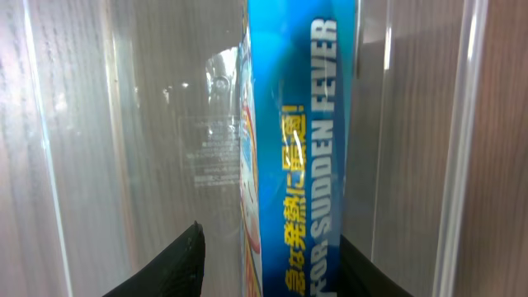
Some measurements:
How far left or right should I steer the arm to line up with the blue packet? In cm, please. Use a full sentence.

Lining my fingers up with the blue packet takes a sideways move of 0.5 centimetres right.

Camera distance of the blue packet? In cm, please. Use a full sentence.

The estimated depth of the blue packet from the camera is 6.0 centimetres.

